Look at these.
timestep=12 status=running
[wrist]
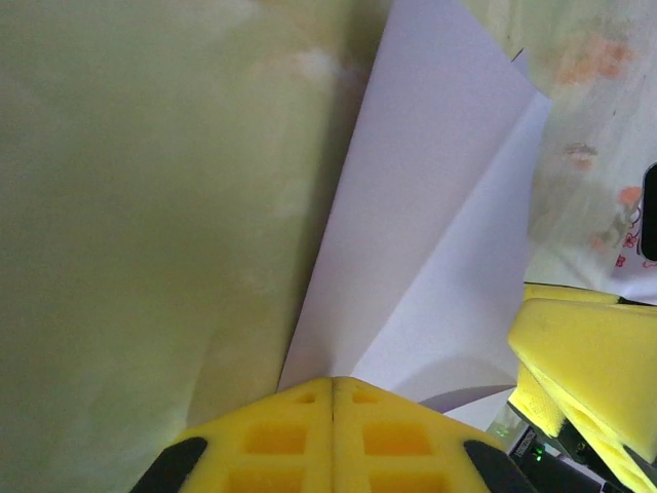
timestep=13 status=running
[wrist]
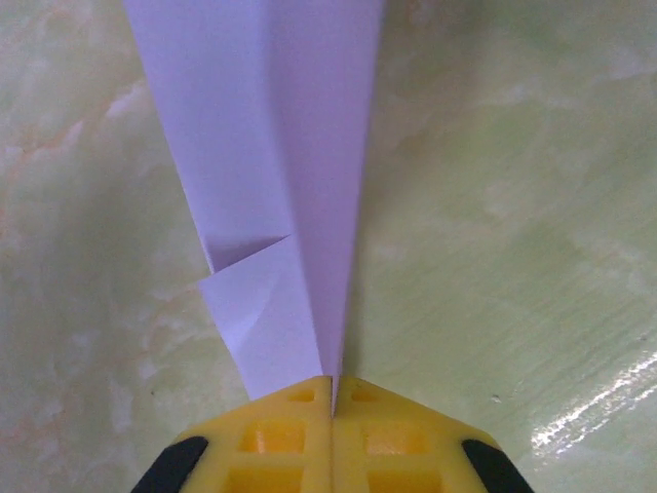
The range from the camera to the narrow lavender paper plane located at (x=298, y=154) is 10.7 centimeters.
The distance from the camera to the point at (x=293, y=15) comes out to 11.0 centimeters.
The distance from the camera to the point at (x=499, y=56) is 10.2 centimeters.
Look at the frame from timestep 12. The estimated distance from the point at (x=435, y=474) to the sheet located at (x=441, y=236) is 6.3 centimeters.
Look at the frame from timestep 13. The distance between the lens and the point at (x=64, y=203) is 12.8 centimeters.
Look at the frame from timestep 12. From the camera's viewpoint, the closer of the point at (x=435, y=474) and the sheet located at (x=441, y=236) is the point at (x=435, y=474).
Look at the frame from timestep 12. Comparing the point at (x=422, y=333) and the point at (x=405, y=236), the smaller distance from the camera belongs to the point at (x=405, y=236).
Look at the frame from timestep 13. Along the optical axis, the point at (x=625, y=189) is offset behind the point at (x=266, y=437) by 2.2 centimeters.
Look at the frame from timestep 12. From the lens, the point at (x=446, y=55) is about 8.4 centimeters away.
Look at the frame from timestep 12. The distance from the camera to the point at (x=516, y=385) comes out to 15.5 centimeters.
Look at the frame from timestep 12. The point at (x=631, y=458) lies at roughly 9.7 centimeters from the camera.
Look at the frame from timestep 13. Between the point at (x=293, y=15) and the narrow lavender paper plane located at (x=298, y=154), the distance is 3.9 centimeters.
